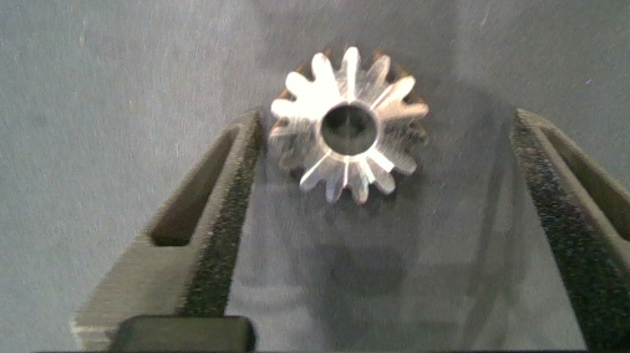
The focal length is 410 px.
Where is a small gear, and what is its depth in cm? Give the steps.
Location: (331, 151)
Opposite edges: (272, 109), (419, 141)
Apparent span = √((419 - 272)² + (141 - 109)²) = 150 px
Actual span ≈ 4.4 cm
Distance = focal length × actual span / apparent span = 410 × 4.4 / 150 = 12.0 cm
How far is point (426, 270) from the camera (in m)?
0.148
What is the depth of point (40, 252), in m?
0.145
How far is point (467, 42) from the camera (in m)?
0.124
